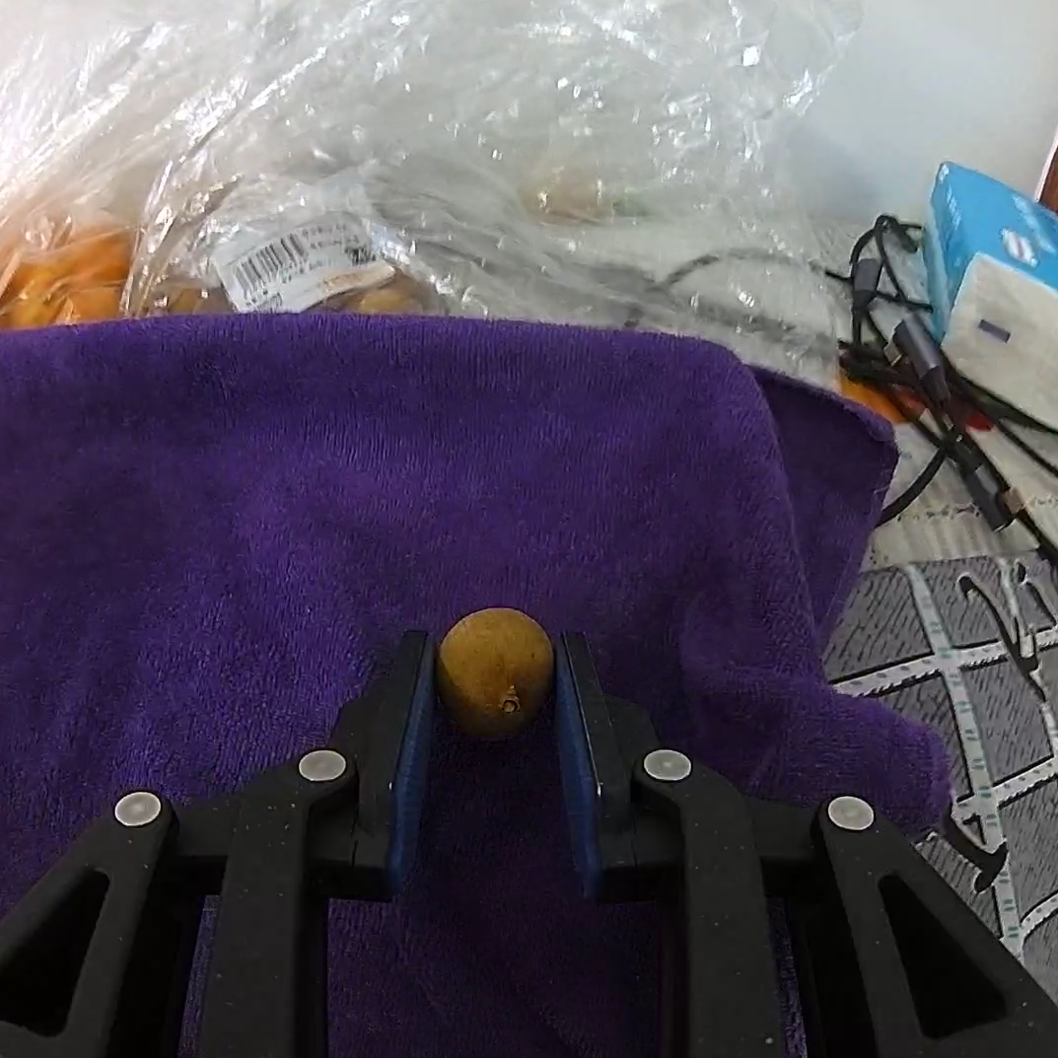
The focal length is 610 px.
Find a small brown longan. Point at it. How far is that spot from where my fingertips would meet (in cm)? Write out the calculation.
Where the fingertips would meet: pixel (499, 663), depth ≈ 12.9 cm
Small brown longan: pixel (495, 673), depth ≈ 10.5 cm
Forward = object depth - fingertip depth = 10.5 - 12.9 = -2.4 cm
Right of the fingertips ≈ -0.1 cm
Down from the fingertips ≈ -0.5 cm
Distance = √(forward² + right² + down²) = √((-2.4)² + (-0.1)² + (-0.5)²) = 2.5 cm
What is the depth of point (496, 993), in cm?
8.6
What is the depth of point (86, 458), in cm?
16.6
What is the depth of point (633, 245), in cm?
20.5
